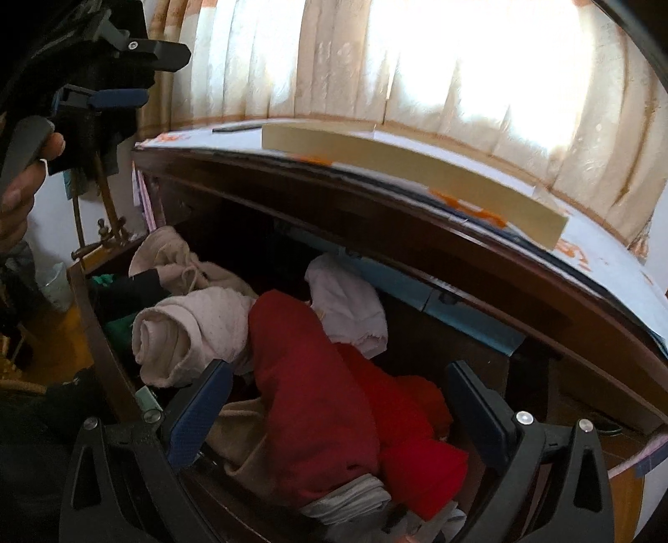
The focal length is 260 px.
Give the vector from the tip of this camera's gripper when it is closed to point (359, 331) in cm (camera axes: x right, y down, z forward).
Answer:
(2.0, 0.4, 10.6)

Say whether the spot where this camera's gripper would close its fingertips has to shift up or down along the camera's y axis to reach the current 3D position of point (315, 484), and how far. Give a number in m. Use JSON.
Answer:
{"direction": "down", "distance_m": 0.053}

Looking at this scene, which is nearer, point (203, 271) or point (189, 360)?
point (189, 360)

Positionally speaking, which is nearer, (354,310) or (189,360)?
(189,360)

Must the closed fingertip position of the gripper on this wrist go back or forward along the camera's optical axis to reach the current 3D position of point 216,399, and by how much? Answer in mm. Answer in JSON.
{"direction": "back", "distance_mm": 42}

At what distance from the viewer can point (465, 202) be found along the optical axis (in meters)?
0.142

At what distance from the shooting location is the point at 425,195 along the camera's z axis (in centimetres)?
15.1

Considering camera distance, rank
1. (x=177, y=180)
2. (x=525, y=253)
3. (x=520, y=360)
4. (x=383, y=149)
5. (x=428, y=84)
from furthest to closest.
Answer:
1. (x=428, y=84)
2. (x=177, y=180)
3. (x=520, y=360)
4. (x=383, y=149)
5. (x=525, y=253)

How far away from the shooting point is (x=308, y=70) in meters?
0.593

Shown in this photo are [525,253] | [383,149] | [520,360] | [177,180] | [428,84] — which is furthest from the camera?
[428,84]

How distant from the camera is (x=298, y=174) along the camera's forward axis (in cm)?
17.6

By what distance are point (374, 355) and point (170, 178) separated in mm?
356

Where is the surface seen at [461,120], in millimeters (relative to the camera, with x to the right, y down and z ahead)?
(316, -424, 490)

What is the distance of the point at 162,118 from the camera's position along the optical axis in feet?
3.104

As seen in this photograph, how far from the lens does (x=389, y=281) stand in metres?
0.293

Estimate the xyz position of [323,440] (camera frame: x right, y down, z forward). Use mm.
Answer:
(-6, 72, 106)

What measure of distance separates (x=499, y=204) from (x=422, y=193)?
2.02 inches

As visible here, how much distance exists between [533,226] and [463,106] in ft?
1.874

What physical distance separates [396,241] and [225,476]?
7.07 inches

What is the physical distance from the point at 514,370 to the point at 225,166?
363mm

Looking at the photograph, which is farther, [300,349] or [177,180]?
[177,180]

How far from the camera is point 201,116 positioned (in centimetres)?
88.0

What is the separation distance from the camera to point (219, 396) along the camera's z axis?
90mm

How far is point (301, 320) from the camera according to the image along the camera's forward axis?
169 mm

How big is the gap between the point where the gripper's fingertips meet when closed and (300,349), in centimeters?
3.0

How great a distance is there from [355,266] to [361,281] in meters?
0.029

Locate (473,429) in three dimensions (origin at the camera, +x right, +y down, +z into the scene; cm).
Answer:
(5.0, 5.2, 7.4)
